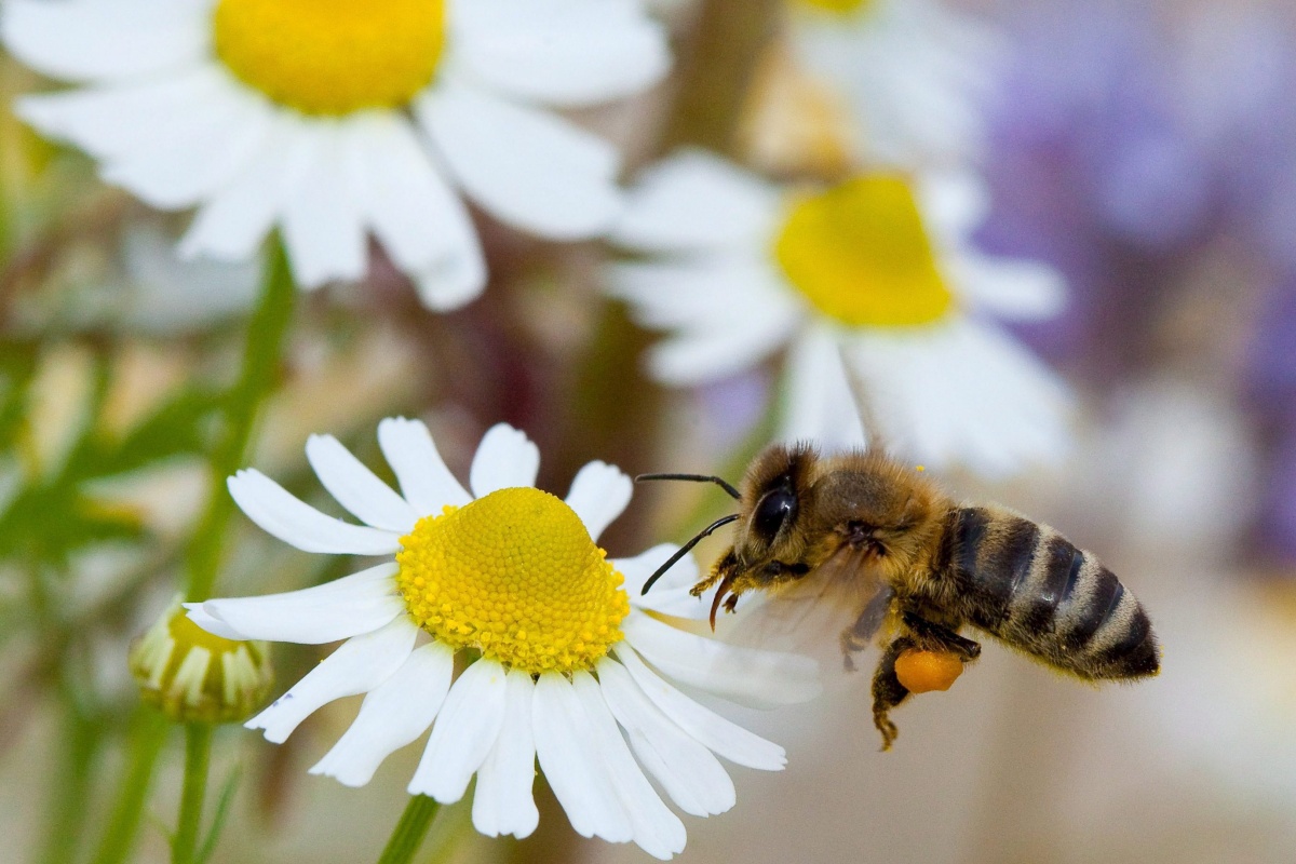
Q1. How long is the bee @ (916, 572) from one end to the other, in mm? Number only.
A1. 15

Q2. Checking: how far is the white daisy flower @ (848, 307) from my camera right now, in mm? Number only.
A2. 85

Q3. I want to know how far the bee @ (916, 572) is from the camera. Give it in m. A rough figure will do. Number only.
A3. 0.06

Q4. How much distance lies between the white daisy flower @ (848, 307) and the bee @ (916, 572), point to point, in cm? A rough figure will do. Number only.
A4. 2

